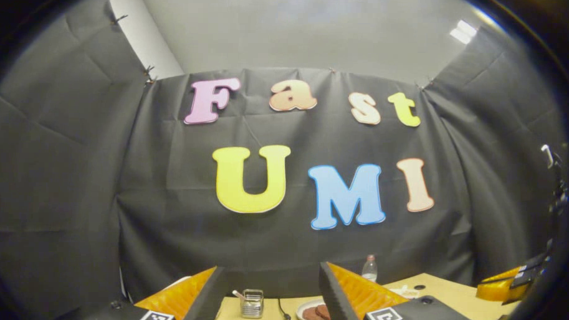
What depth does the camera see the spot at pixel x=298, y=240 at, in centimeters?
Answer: approximately 76.0 centimeters
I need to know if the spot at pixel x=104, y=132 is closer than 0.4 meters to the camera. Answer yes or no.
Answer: no
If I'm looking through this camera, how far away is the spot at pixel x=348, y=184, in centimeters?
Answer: approximately 88.1 centimeters
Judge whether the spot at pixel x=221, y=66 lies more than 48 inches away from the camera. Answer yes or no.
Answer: yes
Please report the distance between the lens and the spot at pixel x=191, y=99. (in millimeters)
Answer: approximately 1109 millimeters
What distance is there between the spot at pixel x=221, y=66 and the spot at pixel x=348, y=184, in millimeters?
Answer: approximately 2356 millimeters
